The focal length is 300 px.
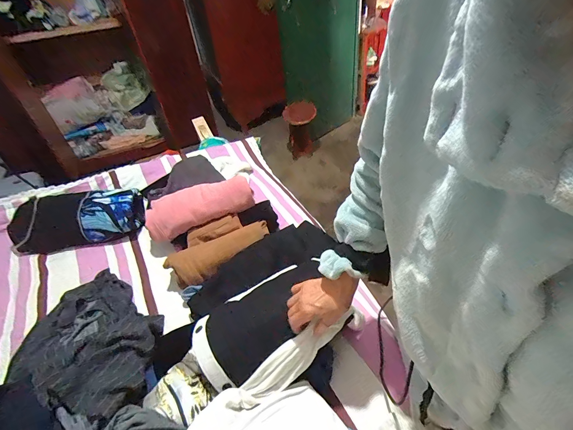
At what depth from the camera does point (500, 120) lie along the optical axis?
13.2 centimetres

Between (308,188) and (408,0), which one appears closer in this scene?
(408,0)

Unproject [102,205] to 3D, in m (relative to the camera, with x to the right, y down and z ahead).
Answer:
(-0.561, -0.028, 0.902)

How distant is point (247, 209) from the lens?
2.891ft

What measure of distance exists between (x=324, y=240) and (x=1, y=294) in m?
0.94

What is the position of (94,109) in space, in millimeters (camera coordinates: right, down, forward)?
(-1392, -767, 2154)

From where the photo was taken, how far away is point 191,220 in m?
0.84

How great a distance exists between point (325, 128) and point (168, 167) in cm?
179.5

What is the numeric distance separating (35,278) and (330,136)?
223.8 cm

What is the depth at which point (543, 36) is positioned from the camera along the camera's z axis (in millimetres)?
118

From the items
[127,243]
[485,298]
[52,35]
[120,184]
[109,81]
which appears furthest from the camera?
[109,81]

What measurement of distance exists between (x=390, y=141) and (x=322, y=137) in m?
2.43

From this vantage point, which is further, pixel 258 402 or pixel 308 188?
pixel 308 188

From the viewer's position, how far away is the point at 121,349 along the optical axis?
0.62 metres

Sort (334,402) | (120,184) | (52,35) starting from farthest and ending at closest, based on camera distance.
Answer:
(52,35), (120,184), (334,402)

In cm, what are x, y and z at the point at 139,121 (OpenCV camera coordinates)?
(-118.8, -75.8, 239.4)

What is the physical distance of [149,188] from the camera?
41.99 inches

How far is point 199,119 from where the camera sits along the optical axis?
60.78 inches

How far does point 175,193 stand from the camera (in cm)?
87.5

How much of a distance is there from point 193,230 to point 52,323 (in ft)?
1.30

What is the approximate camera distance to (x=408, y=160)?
257 mm

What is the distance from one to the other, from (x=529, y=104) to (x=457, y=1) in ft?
0.31

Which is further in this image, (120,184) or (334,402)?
(120,184)
